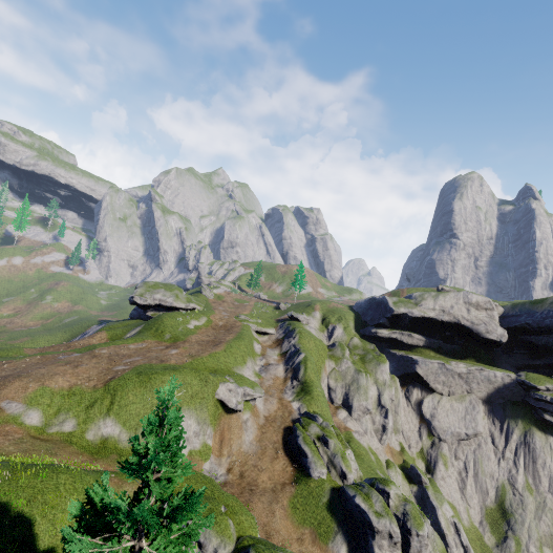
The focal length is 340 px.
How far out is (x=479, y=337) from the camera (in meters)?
62.1

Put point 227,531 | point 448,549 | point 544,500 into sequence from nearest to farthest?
1. point 227,531
2. point 448,549
3. point 544,500

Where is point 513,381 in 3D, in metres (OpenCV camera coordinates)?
(39.88, 17.96, 59.44)

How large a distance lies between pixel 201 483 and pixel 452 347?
188ft

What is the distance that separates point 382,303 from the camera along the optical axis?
228ft

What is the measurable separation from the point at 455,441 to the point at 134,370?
51.7 m

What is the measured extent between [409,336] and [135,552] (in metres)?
63.3

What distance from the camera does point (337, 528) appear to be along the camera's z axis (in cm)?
2935

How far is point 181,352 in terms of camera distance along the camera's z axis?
44.1 metres

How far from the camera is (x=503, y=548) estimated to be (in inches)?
1901

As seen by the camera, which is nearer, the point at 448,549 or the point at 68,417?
the point at 68,417

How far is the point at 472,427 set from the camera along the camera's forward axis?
5712cm

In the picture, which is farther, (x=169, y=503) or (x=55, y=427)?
(x=55, y=427)

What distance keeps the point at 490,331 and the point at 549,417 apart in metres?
14.7

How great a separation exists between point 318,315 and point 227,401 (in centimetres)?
3840

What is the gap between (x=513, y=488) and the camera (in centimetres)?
5295

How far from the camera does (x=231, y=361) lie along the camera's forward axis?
45180 mm

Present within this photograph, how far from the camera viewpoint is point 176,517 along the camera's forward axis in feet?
30.6

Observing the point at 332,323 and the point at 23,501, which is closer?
the point at 23,501

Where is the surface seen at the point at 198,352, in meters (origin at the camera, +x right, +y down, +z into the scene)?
(-10.48, 10.26, 44.45)

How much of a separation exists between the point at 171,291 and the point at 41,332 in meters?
33.3

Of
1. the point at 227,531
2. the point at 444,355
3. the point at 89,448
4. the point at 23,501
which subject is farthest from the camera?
the point at 444,355

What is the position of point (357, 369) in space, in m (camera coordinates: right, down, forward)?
(13.25, 15.77, 57.03)
